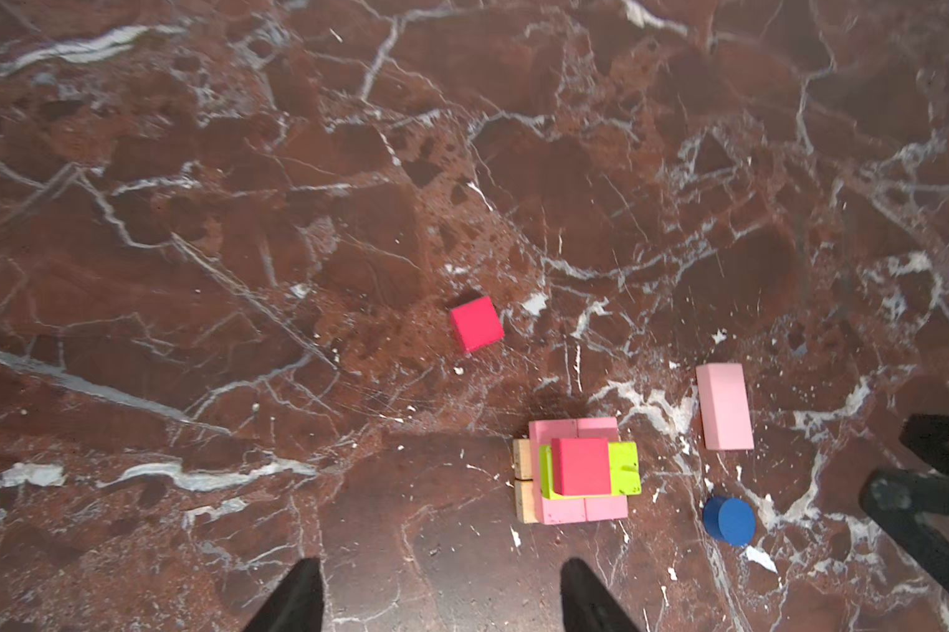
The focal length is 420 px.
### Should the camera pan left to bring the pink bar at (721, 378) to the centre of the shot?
no

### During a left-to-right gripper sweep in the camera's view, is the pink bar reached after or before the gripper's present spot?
after

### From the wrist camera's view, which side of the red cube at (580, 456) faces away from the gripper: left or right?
right

